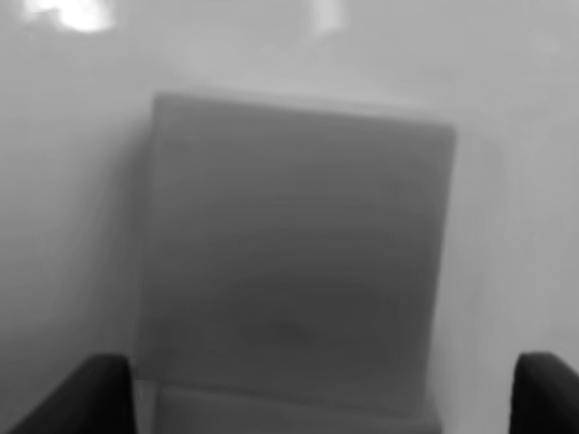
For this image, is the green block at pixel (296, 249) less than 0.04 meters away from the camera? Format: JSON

{"value": false}

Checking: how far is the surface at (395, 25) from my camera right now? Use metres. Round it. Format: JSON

{"value_m": 0.13}

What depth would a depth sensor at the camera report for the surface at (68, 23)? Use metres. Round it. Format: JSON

{"value_m": 0.13}

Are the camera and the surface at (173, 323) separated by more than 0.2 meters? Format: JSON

{"value": false}

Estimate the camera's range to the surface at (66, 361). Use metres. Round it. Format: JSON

{"value_m": 0.15}

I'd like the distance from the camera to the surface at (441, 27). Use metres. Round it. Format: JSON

{"value_m": 0.13}

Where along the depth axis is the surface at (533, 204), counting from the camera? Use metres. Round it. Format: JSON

{"value_m": 0.14}

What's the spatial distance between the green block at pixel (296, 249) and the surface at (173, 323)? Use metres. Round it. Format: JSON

{"value_m": 0.02}

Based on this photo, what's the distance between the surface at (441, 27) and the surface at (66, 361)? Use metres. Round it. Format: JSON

{"value_m": 0.09}

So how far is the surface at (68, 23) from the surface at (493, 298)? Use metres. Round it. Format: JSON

{"value_m": 0.08}

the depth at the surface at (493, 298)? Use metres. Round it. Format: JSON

{"value_m": 0.14}

